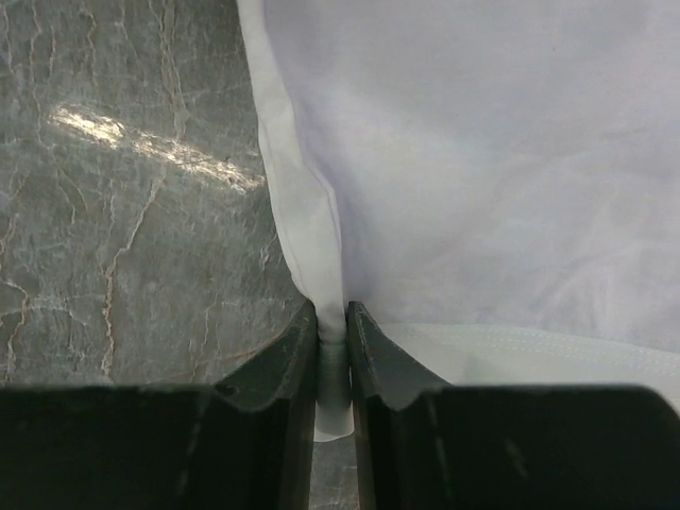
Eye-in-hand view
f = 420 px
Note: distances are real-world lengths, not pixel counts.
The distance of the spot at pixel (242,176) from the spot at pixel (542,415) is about 12 cm.
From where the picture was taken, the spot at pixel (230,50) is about 13 cm away.
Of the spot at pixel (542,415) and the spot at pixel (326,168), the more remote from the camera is the spot at pixel (326,168).
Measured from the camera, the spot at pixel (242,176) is 14 cm away.
